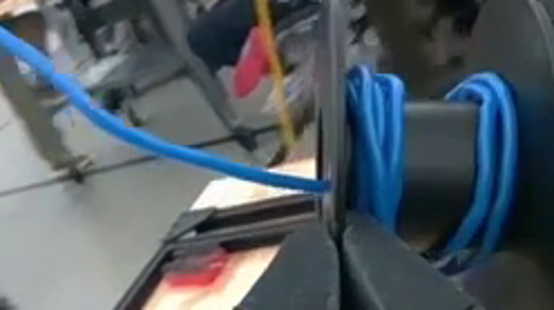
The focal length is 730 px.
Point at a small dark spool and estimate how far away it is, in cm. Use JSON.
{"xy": [438, 121], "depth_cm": 14.5}
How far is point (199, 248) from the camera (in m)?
0.85
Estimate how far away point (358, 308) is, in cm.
8.3
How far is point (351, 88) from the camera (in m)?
0.13
